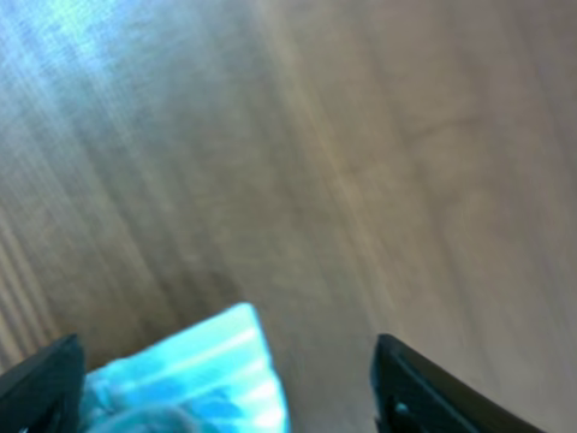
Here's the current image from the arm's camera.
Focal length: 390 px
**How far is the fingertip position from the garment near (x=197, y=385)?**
0.052 m.

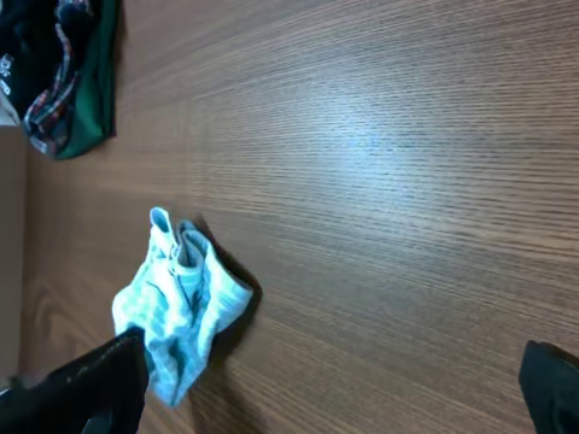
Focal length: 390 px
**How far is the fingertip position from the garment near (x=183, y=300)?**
0.263 m.

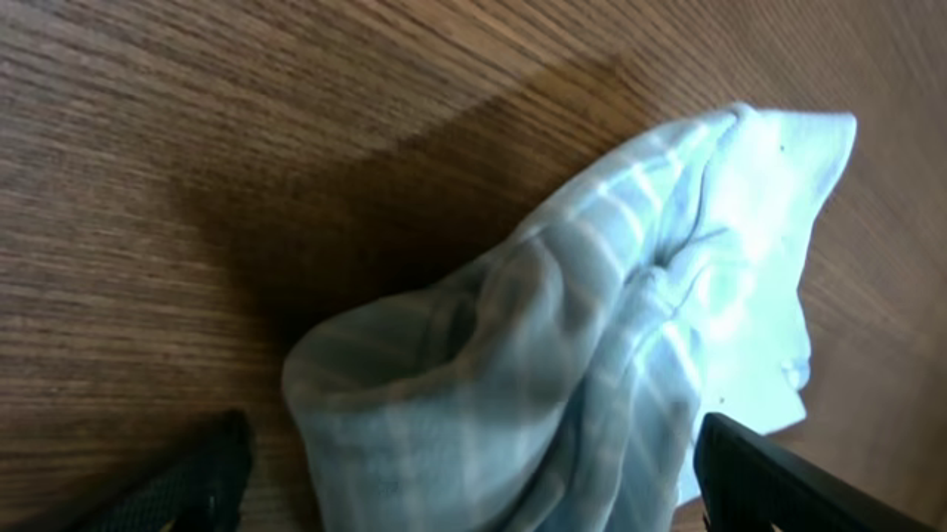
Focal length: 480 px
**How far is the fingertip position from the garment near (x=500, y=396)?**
0.015 m.

